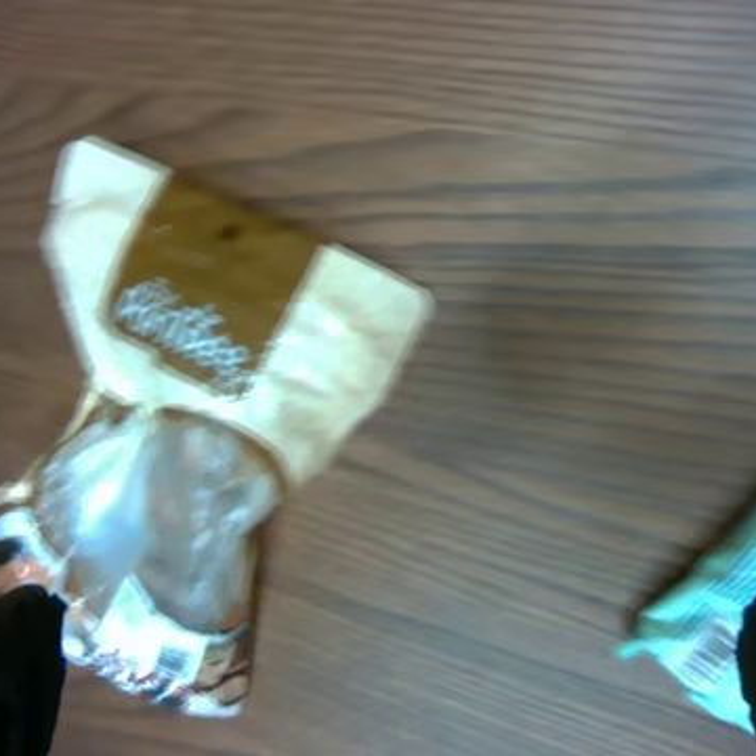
Q1. Right or left: which way would the barcode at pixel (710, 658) need to move to be horizontally centred in the frame?
A1. left

Q2. Would going 7 cm forward leave the gripper's fingertips short of the barcode? (yes/no)
A2. yes

Q3. Which vertical direction in image space decreases the gripper's distance from the barcode?
A3. down

